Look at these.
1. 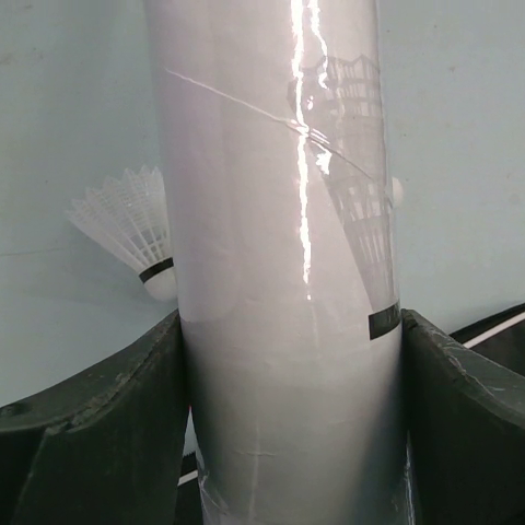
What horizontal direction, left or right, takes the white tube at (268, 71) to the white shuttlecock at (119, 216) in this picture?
left
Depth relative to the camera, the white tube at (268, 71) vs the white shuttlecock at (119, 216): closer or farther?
closer
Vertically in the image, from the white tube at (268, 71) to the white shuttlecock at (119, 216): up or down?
down
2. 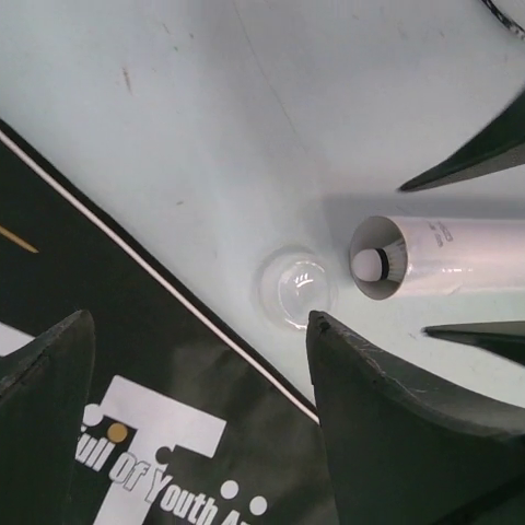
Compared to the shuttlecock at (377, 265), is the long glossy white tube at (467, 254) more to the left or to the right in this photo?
right
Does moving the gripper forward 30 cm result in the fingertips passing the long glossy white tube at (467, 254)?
yes
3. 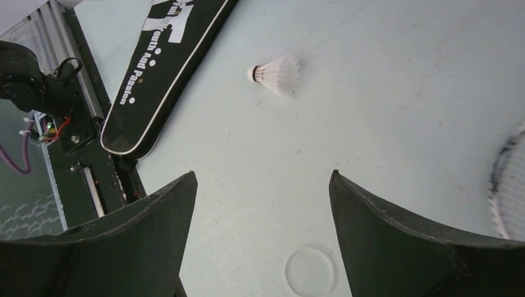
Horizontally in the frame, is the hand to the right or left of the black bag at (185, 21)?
right
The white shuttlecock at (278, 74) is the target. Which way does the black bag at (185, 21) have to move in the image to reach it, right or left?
right
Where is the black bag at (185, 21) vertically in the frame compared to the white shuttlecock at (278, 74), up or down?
up
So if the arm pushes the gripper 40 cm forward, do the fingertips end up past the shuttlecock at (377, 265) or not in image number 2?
yes
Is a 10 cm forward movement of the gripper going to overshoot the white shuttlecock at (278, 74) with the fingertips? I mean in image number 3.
no
